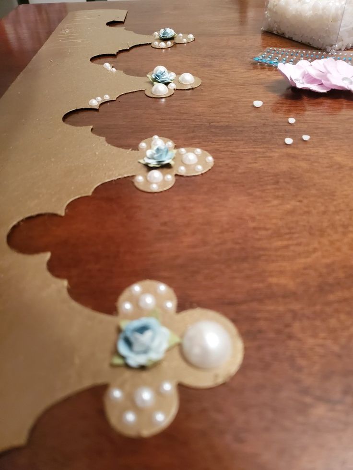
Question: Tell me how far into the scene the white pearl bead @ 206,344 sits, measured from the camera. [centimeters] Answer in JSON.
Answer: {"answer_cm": 13.2}

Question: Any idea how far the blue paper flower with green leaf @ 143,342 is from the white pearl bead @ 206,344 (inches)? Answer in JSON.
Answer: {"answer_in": 0.6}

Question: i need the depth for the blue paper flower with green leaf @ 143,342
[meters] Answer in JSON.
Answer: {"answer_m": 0.131}

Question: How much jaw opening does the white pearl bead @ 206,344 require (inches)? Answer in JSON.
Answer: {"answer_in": 0.5}

